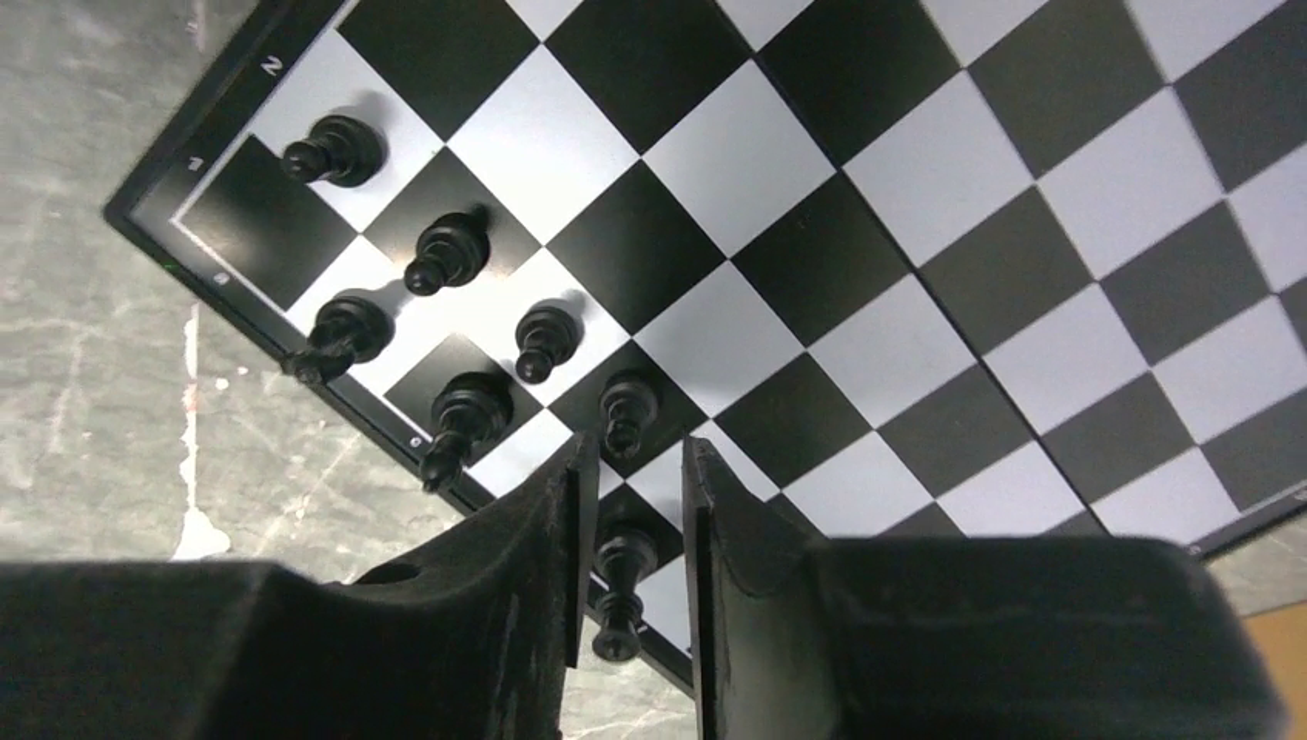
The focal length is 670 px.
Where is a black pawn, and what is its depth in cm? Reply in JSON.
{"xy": [338, 158], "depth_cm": 14.4}
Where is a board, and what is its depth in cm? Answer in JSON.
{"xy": [919, 222], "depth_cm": 15.7}
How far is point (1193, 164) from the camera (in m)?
0.150
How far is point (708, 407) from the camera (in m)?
0.180
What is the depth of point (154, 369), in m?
0.197
